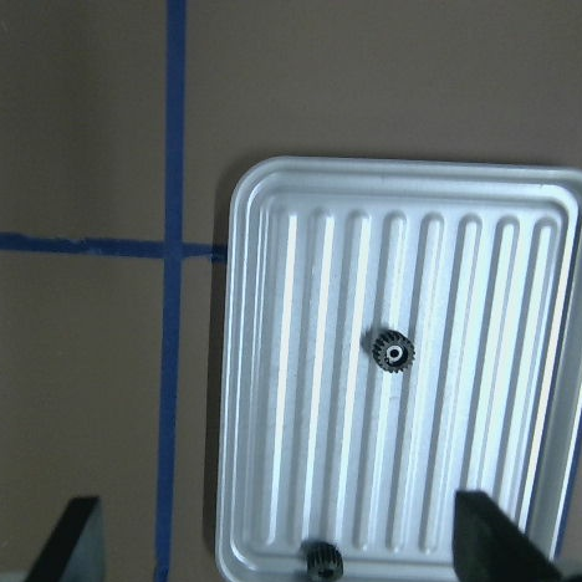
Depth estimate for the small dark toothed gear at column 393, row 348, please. 322 mm
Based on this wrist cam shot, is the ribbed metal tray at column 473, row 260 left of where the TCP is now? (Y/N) N
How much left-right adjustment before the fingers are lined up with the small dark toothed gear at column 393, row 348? right: 78 mm
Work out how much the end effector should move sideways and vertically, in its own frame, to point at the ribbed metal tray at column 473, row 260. right: 119 mm, then up: 61 mm
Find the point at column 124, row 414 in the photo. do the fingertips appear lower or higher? lower
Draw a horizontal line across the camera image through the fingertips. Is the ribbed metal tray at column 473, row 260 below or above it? above
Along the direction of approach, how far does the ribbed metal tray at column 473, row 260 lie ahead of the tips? 163 mm
